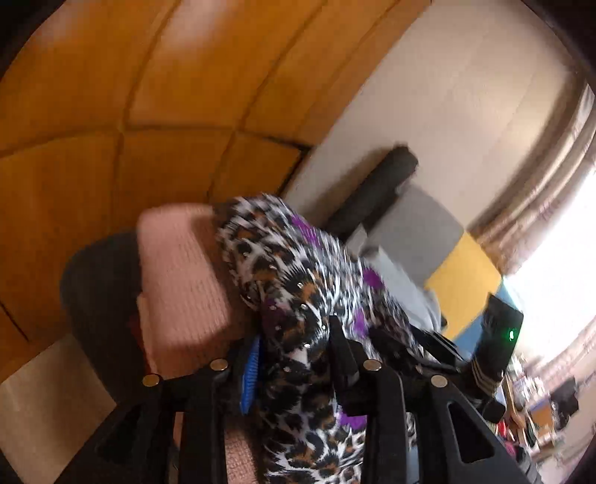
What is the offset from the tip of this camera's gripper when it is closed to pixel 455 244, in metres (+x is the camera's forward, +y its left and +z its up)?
(0.739, -0.756, 0.099)

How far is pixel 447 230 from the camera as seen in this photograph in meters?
0.876

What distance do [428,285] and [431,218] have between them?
31.0 cm

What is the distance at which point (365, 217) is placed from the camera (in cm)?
103.9

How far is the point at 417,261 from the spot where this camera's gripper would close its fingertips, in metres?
0.999

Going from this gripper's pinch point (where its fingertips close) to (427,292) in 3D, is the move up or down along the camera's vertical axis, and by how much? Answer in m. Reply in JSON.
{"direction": "down", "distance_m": 0.120}

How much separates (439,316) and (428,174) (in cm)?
68.8

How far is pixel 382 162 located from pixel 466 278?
2.306 ft

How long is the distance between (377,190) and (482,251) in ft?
2.133

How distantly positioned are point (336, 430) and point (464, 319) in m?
1.203

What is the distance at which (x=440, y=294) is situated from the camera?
3.027 feet

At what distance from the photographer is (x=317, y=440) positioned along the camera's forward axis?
0.083 metres

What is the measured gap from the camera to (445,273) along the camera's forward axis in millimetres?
902

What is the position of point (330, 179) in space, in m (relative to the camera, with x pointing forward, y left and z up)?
(1.159, -0.202, 0.419)

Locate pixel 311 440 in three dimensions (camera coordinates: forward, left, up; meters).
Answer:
(0.083, -0.009, -0.086)

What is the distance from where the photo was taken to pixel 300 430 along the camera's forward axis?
87 millimetres

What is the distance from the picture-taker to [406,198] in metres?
0.923

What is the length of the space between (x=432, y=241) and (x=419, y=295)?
0.836ft

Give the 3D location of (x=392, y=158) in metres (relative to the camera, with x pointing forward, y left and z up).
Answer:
(0.942, -0.474, 0.476)

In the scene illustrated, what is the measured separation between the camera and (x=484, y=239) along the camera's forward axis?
869 millimetres

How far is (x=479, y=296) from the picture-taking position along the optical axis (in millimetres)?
855
